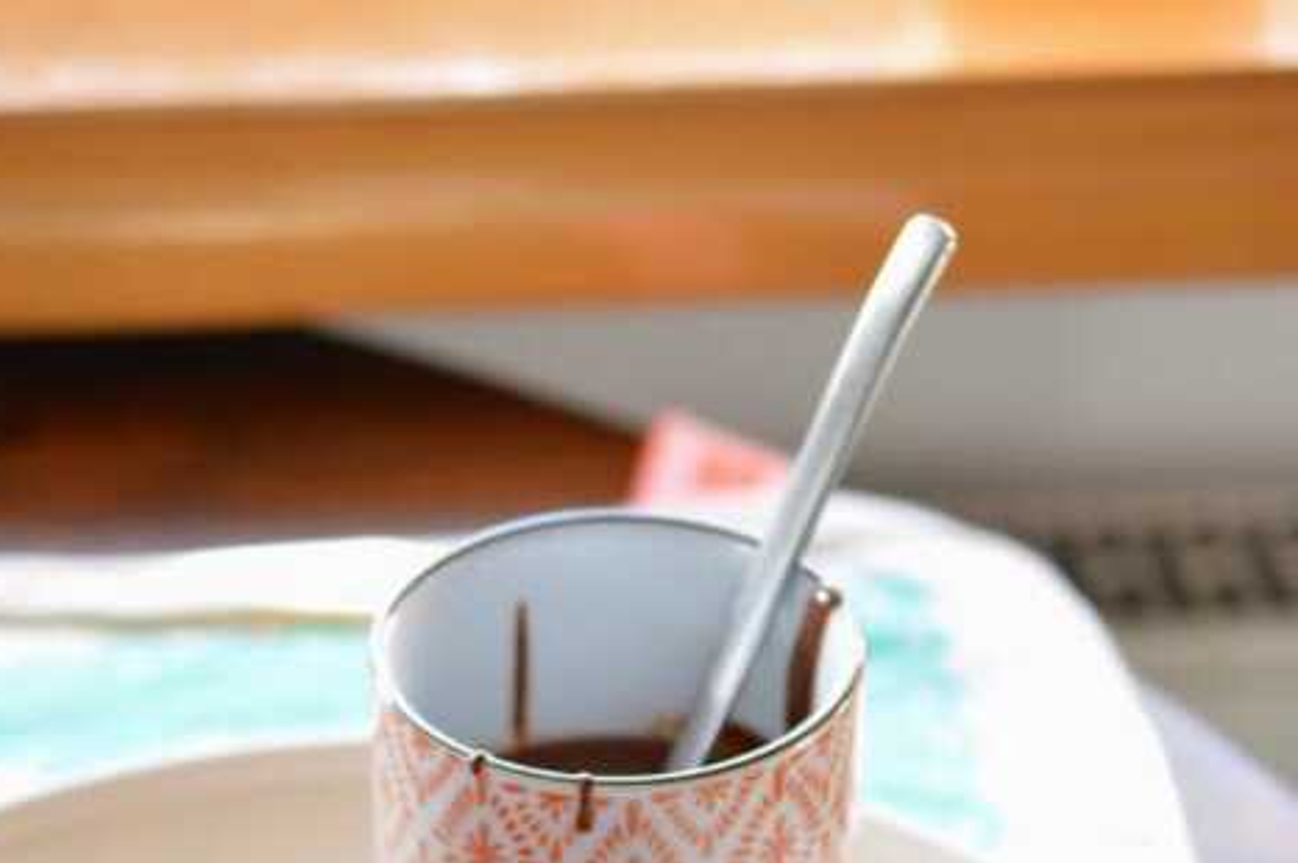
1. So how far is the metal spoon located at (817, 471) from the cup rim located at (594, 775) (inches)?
2.0 inches.
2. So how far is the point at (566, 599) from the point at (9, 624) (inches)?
6.9 inches.
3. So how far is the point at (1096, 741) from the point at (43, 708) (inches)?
7.0 inches.
